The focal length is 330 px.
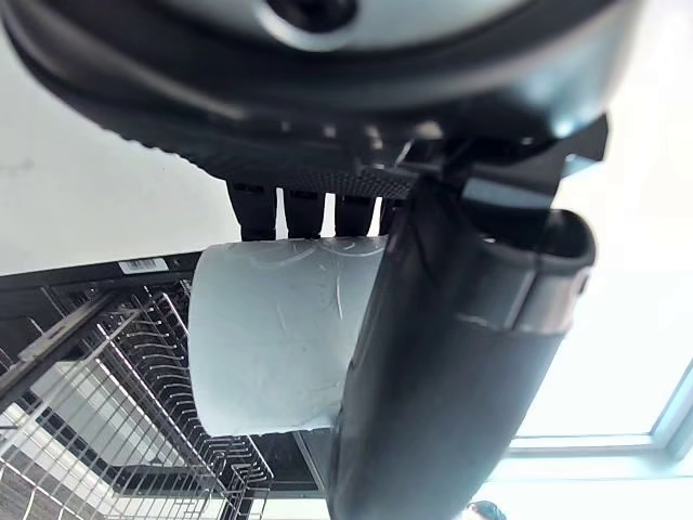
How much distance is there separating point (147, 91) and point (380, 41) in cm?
3.3

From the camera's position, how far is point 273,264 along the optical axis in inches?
4.21

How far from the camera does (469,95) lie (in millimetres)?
47

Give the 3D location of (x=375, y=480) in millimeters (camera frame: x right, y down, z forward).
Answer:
(3, 44, 70)

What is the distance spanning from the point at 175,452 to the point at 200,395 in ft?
2.464

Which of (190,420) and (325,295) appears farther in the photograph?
(190,420)

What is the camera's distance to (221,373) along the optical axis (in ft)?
0.309

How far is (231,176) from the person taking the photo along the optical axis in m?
0.088

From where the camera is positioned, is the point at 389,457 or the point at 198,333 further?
the point at 198,333

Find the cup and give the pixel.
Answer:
(271,336)

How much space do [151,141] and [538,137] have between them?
68 mm

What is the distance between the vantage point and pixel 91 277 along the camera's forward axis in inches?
17.47

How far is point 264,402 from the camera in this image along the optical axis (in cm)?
9.5

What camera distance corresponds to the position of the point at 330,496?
0.283ft

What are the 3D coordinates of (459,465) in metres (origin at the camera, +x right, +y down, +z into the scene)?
(0.019, 0.037, 0.063)

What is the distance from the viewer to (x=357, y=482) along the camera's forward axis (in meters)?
0.074

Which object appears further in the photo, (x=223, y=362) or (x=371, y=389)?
(x=223, y=362)

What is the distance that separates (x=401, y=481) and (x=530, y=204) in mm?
59
